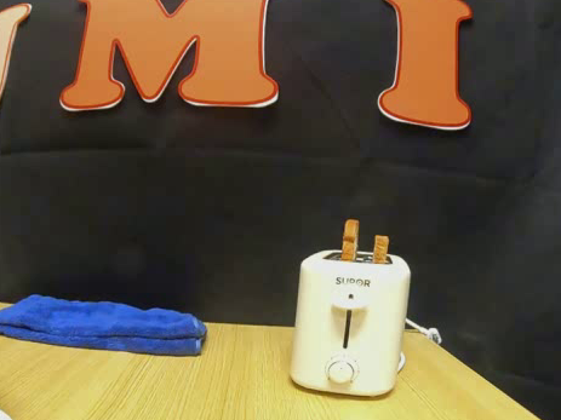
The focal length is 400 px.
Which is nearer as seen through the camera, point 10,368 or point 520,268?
point 10,368

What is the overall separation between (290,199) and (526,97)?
46.6 centimetres

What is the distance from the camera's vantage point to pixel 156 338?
0.52 m

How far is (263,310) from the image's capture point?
0.65m

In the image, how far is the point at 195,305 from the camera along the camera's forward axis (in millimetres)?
649

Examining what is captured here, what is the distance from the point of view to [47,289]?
0.65m

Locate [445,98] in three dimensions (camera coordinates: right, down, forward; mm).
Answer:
(263, -211, 564)

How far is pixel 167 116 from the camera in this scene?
2.009 feet

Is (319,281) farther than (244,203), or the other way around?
(244,203)

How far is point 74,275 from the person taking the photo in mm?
648

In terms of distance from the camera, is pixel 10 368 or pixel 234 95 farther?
pixel 234 95

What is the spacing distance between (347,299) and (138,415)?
255 mm

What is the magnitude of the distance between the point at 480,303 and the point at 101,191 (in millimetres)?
701

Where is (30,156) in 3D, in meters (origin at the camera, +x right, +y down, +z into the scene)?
(-0.463, -0.135, 0.624)

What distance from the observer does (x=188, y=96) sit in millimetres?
604

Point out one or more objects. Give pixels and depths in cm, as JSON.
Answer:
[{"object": "folded blue towel", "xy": [97, 324], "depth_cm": 52.2}, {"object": "cream toaster", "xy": [350, 337], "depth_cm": 38.3}]

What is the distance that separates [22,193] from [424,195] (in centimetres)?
72.1

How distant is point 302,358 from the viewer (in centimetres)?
41.1
